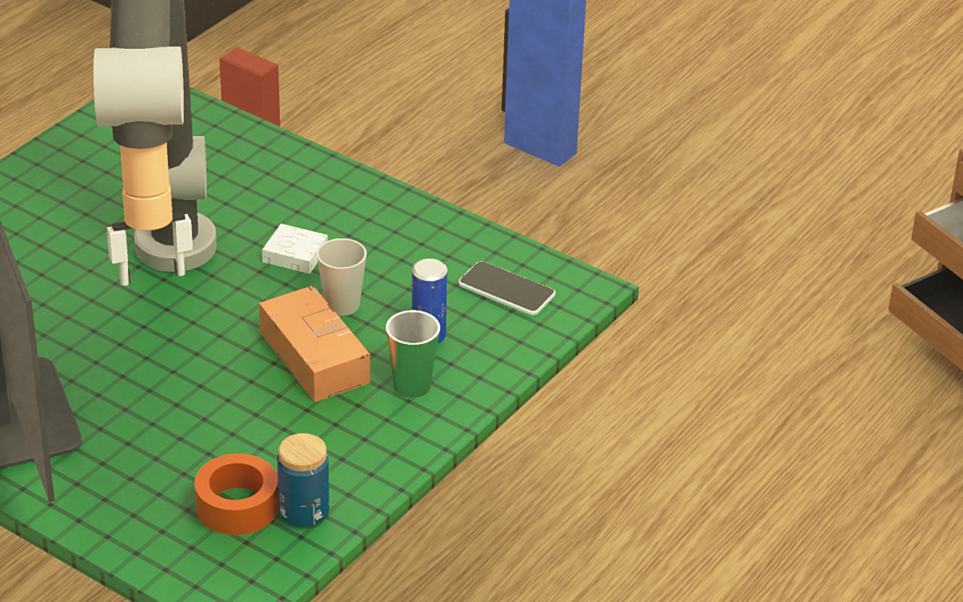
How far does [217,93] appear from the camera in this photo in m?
5.740

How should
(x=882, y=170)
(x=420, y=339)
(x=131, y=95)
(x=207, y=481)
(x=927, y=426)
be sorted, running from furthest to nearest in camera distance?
(x=882, y=170), (x=927, y=426), (x=420, y=339), (x=207, y=481), (x=131, y=95)

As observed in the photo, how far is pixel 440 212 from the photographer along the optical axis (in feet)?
12.911

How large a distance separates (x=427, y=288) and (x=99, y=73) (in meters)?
0.765

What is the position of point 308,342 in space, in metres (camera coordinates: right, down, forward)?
(-0.258, 0.061, 3.573)

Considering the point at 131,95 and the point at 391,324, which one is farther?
the point at 391,324

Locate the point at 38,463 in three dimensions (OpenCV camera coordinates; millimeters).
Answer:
(-607, 222, 3277)

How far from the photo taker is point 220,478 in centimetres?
338.2

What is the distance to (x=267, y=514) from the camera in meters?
3.337

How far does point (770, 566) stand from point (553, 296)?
1022mm

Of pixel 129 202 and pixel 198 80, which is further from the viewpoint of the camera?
pixel 198 80

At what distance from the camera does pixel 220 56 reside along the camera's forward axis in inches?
231.07

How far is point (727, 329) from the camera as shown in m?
5.089

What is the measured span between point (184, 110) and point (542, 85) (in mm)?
1904

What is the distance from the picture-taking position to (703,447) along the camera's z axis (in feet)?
15.726

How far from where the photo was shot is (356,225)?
3902mm

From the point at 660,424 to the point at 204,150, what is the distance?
1.449 metres
